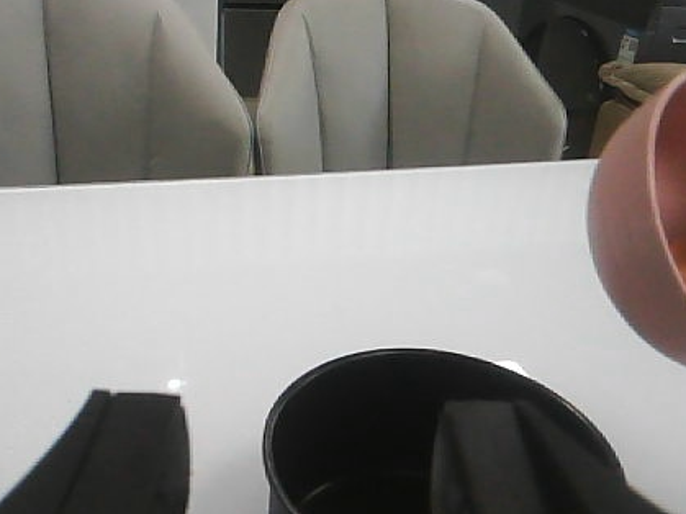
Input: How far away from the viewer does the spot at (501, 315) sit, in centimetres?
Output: 68.3 cm
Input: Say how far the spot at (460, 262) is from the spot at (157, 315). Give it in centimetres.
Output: 29.1 cm
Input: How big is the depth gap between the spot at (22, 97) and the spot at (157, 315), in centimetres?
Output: 43.1 cm
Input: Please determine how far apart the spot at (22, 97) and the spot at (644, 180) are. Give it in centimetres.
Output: 95.6 cm
